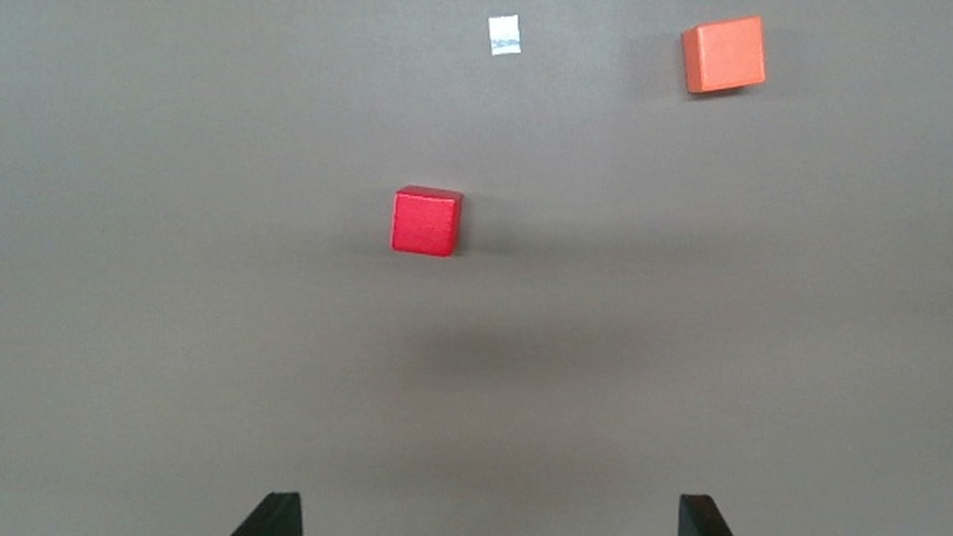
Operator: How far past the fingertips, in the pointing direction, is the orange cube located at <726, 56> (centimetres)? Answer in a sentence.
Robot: The approach depth from the fingertips to the orange cube located at <726, 56> is about 34.3 cm.
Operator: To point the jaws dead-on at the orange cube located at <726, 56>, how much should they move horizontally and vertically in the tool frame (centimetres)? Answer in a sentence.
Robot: To center the orange cube located at <726, 56> on the tool axis, the gripper moves 15.8 cm right and 19.5 cm up.
